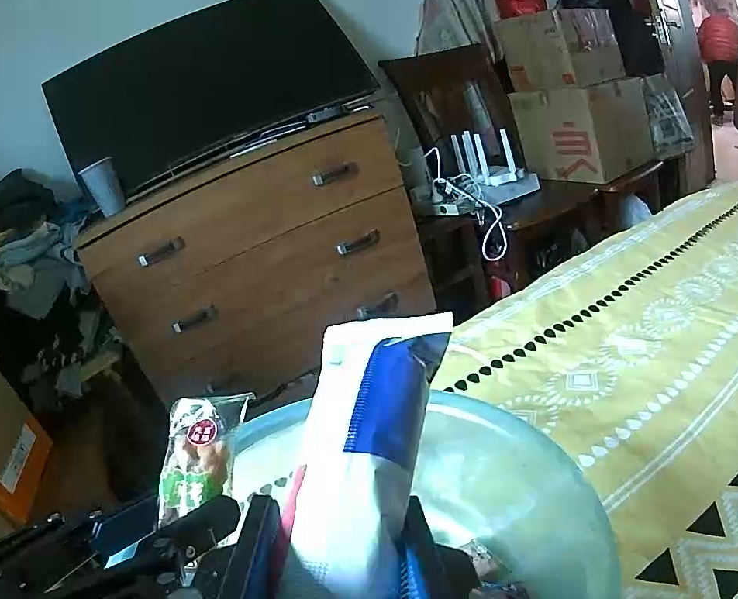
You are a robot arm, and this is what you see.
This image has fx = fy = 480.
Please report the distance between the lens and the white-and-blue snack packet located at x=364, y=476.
roughly 105 millimetres
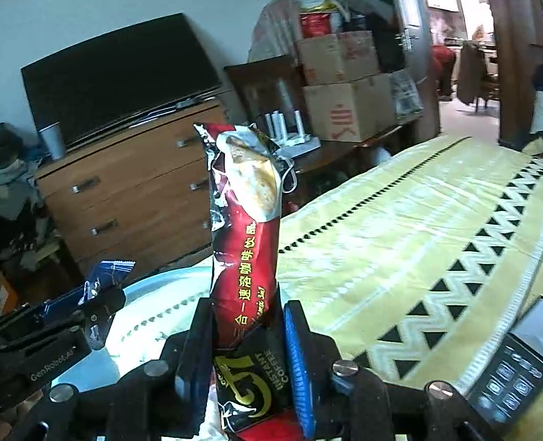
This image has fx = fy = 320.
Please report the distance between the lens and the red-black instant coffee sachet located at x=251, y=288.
roughly 107 millimetres
